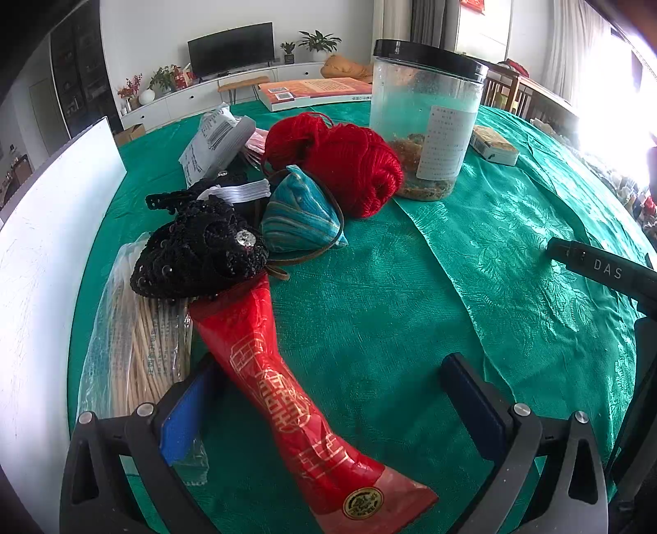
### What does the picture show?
A robot gripper is over a table with a green cloth, holding red yarn, a clear jar, a red packet, a bag of thin sticks and other small items, with a TV and plants in the background.

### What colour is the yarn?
The yarn is red.

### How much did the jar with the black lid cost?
Can't tell from the photo.

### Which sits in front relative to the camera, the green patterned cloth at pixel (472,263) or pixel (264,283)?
pixel (264,283)

